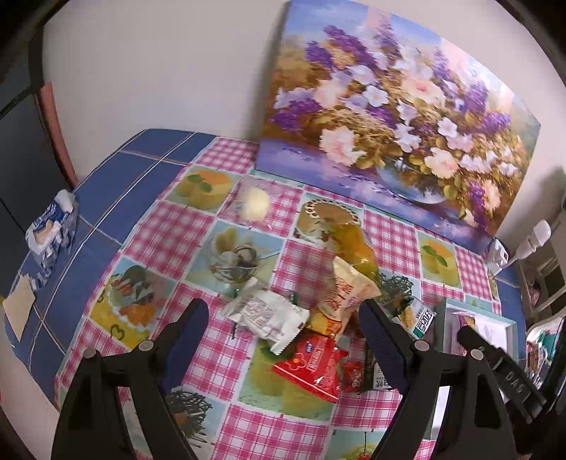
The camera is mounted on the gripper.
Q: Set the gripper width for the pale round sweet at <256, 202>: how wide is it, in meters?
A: Approximately 0.043 meters.
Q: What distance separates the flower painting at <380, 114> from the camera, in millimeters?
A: It's 303 millimeters away.
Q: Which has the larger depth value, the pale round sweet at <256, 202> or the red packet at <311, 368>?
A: That would be the pale round sweet.
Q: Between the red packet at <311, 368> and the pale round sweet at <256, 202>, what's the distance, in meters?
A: Estimated: 0.243 meters.
